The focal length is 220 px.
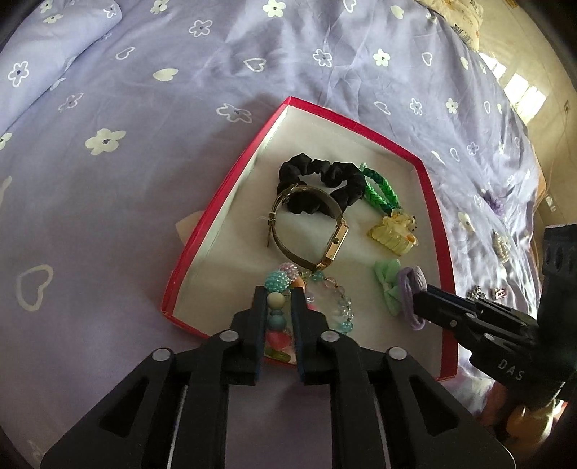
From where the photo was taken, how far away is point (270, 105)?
9.99 inches

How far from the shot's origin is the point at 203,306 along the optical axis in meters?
0.123

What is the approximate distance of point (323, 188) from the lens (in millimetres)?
202

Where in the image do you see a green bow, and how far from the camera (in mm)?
[388, 285], 159 mm

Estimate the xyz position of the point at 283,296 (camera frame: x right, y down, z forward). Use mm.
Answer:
(3, 31, 114)

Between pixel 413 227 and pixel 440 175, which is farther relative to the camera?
pixel 440 175

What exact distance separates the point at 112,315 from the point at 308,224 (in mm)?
154

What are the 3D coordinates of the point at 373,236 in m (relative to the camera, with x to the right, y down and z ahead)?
(0.084, -0.001, 0.186)

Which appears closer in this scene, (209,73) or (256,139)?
(256,139)

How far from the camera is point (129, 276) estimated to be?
0.113m

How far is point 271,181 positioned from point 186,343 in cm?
14.6

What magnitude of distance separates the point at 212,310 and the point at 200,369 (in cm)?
6.6

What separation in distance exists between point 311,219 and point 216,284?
9.2 cm

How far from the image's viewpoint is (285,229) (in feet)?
0.555

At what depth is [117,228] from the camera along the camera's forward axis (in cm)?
12.4

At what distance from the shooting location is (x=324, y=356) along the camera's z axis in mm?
71

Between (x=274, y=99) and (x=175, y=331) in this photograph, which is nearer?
(x=175, y=331)

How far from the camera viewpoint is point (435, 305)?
0.121 m

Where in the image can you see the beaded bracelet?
[326, 299]
